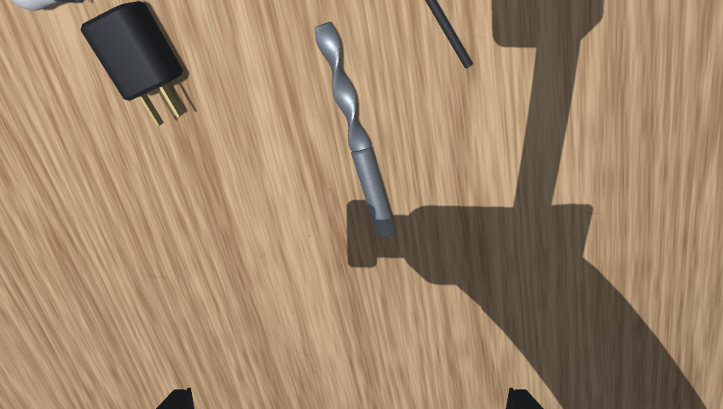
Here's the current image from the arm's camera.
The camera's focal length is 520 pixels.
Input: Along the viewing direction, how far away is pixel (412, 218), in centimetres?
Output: 32.2
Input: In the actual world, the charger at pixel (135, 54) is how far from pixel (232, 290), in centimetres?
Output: 16.2
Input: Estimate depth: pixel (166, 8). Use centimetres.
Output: 27.5
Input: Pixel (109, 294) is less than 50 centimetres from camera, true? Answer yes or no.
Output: yes
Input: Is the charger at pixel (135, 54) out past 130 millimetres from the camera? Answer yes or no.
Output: yes
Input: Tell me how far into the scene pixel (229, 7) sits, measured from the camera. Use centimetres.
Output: 27.4
